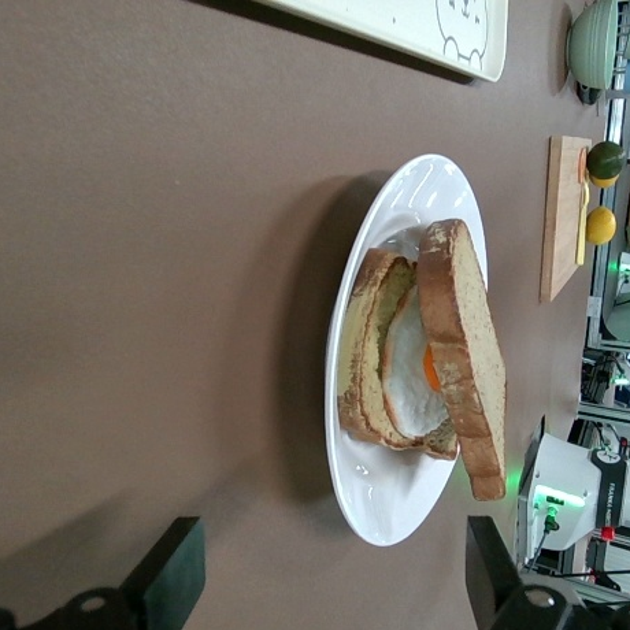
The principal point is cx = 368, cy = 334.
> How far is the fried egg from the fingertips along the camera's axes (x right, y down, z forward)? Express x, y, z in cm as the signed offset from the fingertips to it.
(3.4, -3.2, 13.2)
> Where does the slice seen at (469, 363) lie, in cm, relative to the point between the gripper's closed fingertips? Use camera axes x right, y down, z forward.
(5.9, -4.8, 9.6)
